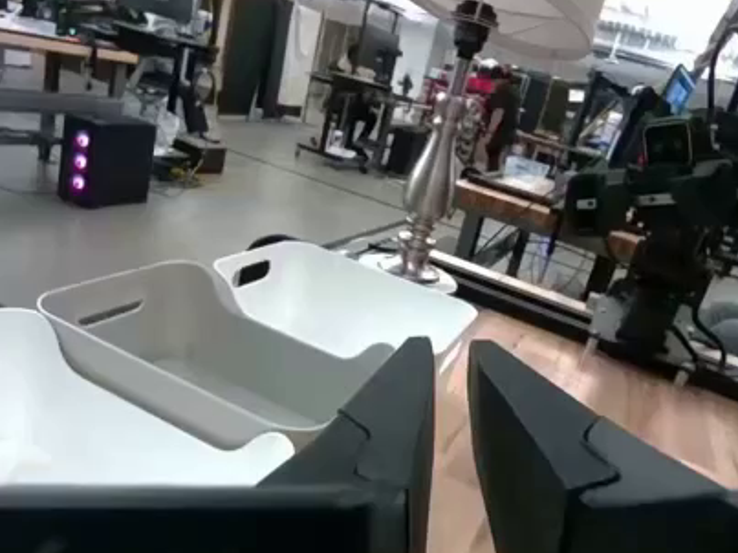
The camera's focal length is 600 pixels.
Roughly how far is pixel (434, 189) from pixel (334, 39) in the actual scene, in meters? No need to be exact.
Around 4.9 metres

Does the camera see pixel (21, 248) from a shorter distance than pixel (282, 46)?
Yes

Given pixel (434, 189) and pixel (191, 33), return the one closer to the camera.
Pixel (434, 189)

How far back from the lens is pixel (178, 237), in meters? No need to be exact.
Around 3.2 metres

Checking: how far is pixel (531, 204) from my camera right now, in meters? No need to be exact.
Around 1.8 metres

